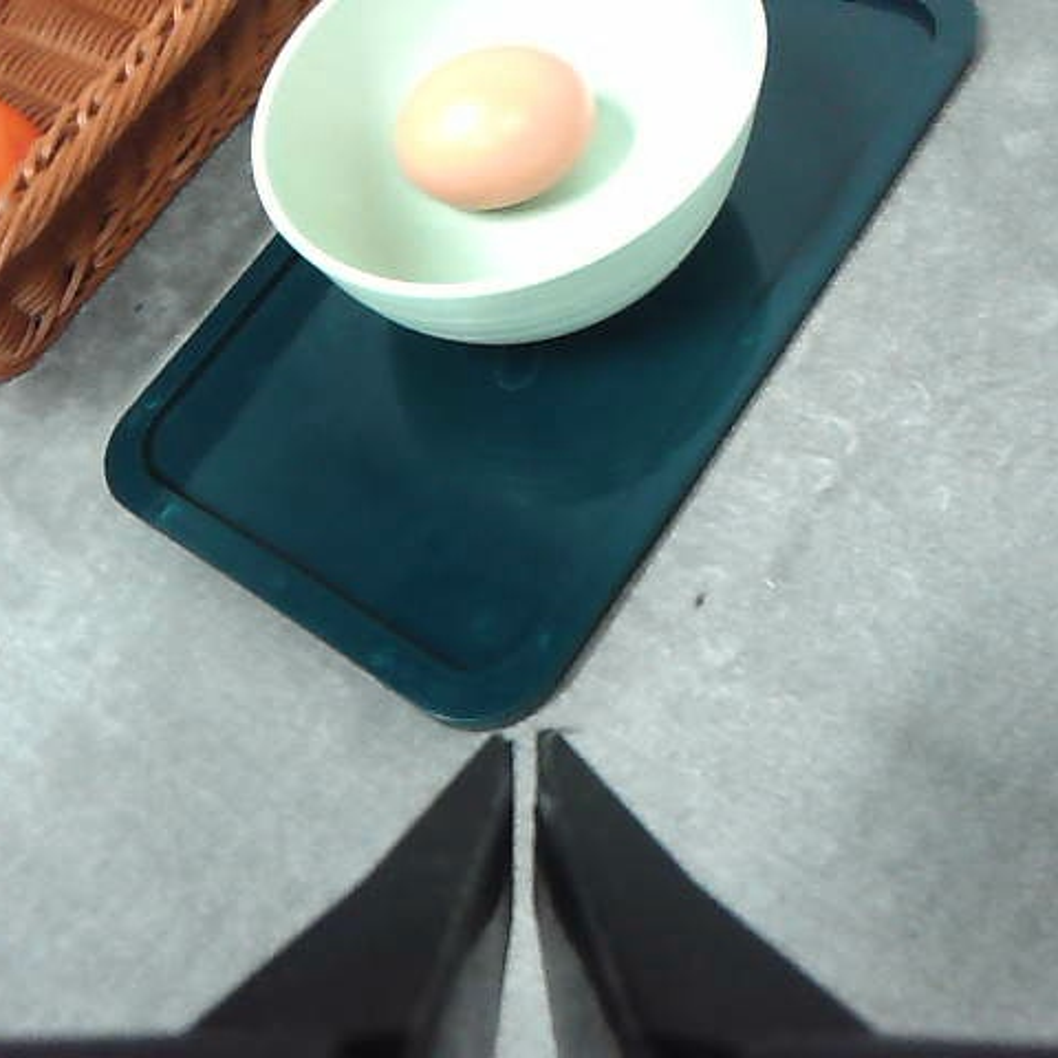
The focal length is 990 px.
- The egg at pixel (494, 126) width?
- 2.3in
